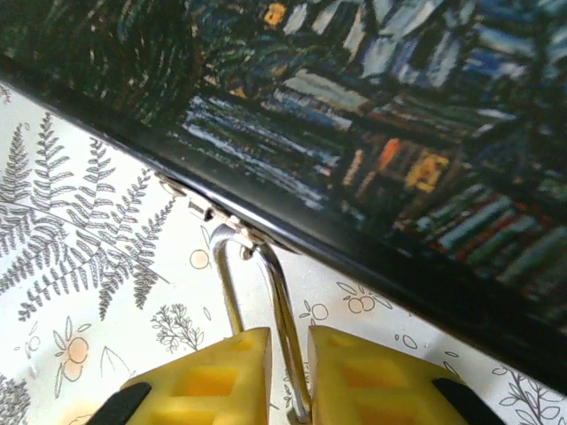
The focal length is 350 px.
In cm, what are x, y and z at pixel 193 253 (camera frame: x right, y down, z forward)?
(-3.7, 1.7, 14.0)

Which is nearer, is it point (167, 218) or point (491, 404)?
point (491, 404)

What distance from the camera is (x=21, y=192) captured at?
0.174 metres

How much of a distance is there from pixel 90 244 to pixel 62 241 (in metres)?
0.017

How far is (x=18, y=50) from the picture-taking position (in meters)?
0.064

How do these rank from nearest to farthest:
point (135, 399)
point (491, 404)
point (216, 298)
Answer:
point (135, 399), point (491, 404), point (216, 298)

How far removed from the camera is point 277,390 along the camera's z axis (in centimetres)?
12.0

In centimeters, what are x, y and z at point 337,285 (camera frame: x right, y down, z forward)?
(1.8, 2.6, 12.2)

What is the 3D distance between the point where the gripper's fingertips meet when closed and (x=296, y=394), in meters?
0.036

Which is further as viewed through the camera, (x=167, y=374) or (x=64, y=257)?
(x=64, y=257)

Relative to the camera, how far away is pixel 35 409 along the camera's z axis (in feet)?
0.475

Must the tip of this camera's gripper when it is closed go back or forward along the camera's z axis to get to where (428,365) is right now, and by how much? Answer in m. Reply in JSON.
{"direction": "back", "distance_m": 0.025}

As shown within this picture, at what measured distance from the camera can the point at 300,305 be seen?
0.407 feet

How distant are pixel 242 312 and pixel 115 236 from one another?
69 millimetres

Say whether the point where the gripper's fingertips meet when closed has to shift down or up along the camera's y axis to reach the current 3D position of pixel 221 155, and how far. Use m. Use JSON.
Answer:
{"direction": "up", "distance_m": 0.044}

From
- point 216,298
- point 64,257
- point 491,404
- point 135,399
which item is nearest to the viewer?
point 135,399

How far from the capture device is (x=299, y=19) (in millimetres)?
49

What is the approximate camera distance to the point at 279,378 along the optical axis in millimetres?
121

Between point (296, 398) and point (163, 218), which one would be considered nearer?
point (296, 398)

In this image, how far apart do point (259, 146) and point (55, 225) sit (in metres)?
0.156

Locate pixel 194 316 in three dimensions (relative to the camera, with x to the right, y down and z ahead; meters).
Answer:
(-0.036, 0.041, 0.134)

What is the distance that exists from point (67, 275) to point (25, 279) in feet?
0.083

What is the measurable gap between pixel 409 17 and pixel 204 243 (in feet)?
0.372

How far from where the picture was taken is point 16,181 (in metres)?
0.176

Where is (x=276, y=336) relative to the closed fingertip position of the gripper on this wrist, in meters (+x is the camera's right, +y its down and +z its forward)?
(-0.005, 0.009, 0.031)

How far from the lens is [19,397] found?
148 millimetres

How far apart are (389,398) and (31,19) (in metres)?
0.095
